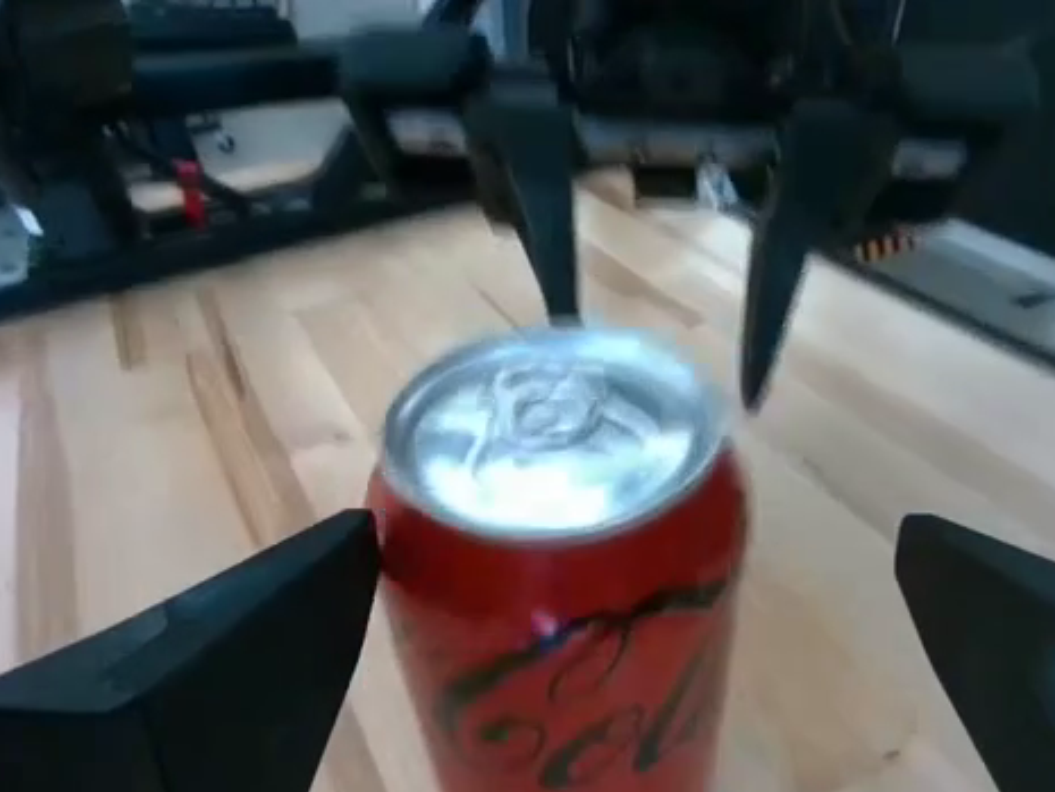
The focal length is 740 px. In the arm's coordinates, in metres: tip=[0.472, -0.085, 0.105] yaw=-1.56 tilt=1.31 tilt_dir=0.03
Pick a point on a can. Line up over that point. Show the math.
Can: pixel (556, 570)
Spot straight below the gripper: (641, 544)
Gap right in the image ≈ -0.011 m
Gap up in the image ≈ -0.013 m
Image right, in the arm's axes = (cos(yaw), sin(yaw)) = (cos(-1.56), sin(-1.56)) = (0.011, -1.000)
Image up, in the arm's axes = (-sin(yaw), cos(yaw)) = (1.000, 0.011)
Move = gap right × image right + gap up × image up = -0.011 × (0.011, -1.000) + (-0.013) × (1.000, 0.011) = (-0.013, 0.011) m
Goal = tip + move = (0.472, -0.085) + (-0.013, 0.011) = (0.459, -0.074) m
Length of the move = √((-0.013)² + 0.011²) = 0.017 m
Lined up already (within 0.02 m)? 0.017 < 0.02, so yes
